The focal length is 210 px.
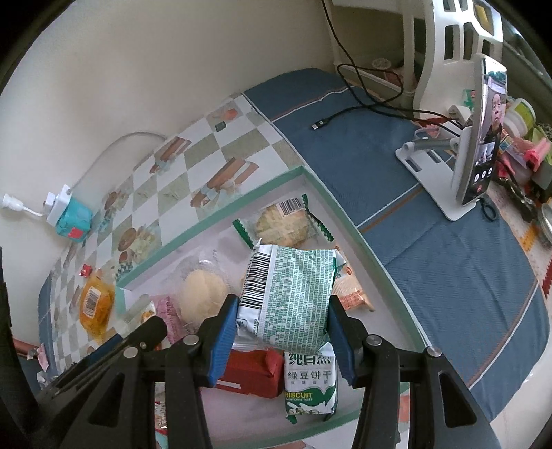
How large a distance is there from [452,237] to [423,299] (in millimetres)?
76

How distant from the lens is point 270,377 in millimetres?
134

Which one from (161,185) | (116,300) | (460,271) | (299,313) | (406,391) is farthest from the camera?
(161,185)

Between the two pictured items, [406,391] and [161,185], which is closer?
[406,391]

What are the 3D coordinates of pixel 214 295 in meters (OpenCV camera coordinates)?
(-0.057, 0.045, 0.174)

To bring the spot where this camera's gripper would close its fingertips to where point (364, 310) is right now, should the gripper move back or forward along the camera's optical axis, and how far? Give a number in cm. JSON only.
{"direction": "forward", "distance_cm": 4.0}

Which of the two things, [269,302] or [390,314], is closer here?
[269,302]

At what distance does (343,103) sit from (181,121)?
33.3 cm

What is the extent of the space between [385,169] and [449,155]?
0.376ft

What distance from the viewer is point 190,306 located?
16.8 cm

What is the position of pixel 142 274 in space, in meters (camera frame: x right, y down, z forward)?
(-0.181, 0.041, 0.236)

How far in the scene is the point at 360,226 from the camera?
20.3cm

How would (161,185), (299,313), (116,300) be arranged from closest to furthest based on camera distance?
(299,313) < (116,300) < (161,185)

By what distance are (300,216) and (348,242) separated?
0.052m

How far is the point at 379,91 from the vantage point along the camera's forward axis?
0.289 metres

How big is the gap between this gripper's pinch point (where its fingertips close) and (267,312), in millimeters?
21

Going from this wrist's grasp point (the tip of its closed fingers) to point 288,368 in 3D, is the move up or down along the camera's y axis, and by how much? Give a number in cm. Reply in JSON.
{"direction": "down", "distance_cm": 6.1}

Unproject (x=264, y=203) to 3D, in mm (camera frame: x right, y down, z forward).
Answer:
(-17, -43, 228)

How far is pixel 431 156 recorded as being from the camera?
0.207 m

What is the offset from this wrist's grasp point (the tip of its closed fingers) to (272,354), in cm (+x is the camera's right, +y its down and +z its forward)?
(-0.7, 4.8, 1.7)

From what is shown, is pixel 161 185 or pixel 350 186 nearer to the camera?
pixel 350 186

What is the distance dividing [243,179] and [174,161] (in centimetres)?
17.5

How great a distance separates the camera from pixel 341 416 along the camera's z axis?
5.02 inches

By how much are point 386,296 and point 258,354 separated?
0.116 m

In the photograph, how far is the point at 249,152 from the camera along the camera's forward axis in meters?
0.282

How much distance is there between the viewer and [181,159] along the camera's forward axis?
328 mm

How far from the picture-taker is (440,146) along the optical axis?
6.56 inches
